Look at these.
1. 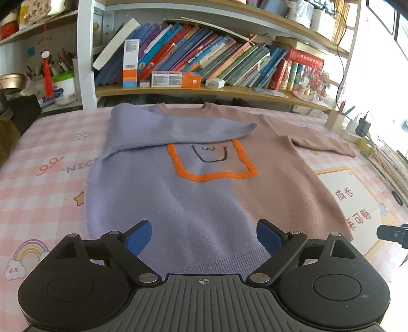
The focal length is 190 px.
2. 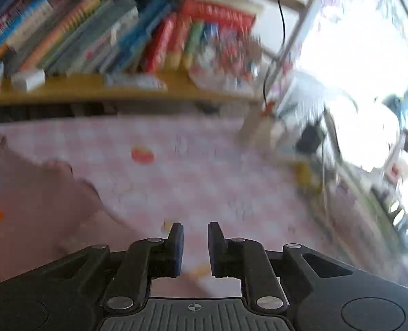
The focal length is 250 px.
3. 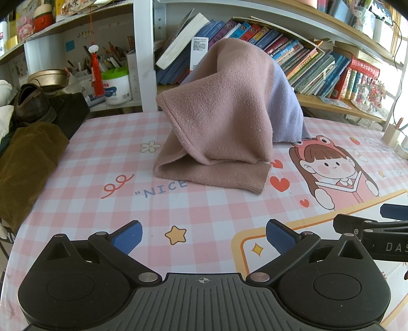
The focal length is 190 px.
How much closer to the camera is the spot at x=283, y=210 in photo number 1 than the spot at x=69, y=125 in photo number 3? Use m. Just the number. 0.11
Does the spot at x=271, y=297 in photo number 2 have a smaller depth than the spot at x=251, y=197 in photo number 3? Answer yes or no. Yes
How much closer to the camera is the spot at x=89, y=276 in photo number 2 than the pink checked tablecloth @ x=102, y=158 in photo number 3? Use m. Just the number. 0.24
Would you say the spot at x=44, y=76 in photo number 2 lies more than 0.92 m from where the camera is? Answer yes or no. No
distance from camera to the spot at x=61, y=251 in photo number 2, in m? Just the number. 0.23
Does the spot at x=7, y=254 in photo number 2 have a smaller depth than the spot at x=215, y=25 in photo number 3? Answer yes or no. Yes
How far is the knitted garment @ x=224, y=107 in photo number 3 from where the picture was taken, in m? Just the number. 0.21
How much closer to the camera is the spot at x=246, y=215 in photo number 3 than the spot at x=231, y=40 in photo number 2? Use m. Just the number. 0.29
